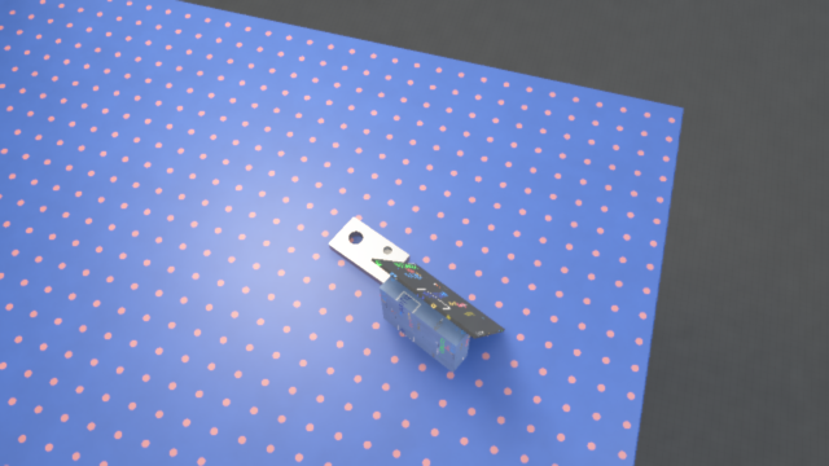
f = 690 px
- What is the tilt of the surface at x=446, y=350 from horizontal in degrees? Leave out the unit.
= 90
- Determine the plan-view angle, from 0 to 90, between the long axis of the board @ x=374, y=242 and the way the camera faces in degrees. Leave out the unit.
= 51
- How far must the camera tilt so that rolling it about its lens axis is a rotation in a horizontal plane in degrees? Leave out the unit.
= 28
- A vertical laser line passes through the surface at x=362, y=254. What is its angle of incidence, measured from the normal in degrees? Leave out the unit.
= 0
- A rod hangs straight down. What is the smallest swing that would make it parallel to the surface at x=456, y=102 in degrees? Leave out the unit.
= 90
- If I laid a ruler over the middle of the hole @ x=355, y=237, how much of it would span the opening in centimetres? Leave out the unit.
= 2
